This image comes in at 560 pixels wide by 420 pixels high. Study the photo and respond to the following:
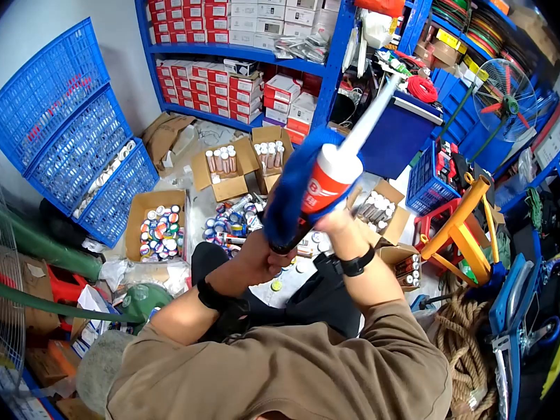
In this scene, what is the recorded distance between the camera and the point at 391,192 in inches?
54.95

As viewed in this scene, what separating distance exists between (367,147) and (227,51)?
3.760 ft

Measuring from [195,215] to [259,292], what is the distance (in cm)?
66.1

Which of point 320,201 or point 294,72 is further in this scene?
point 294,72

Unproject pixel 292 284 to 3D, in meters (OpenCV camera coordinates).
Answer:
(0.079, 0.446, 1.239)

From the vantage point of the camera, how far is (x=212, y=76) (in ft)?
4.269

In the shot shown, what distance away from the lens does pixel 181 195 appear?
4.429ft

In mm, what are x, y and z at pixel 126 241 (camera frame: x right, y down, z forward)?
(-911, 191, 1043)

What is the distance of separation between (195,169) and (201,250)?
0.853m

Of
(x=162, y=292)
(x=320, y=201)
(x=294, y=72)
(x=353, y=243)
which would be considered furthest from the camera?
(x=294, y=72)

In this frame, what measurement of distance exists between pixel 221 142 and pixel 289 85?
808mm

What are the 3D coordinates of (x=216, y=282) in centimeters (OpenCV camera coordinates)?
(-10.8, 12.3, 34.3)

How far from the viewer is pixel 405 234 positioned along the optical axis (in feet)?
5.175

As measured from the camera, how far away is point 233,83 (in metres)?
1.281

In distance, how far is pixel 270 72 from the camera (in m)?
1.525

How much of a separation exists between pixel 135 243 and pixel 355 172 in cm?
135.6

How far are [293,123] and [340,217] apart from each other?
1301 millimetres

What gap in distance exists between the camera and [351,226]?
331 millimetres

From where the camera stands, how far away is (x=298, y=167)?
0.223 metres

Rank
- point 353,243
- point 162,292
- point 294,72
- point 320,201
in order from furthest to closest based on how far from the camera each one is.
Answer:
point 294,72 > point 162,292 > point 353,243 > point 320,201

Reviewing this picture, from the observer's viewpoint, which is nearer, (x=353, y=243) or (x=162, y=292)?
(x=353, y=243)

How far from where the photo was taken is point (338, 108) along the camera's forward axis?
202.0 cm
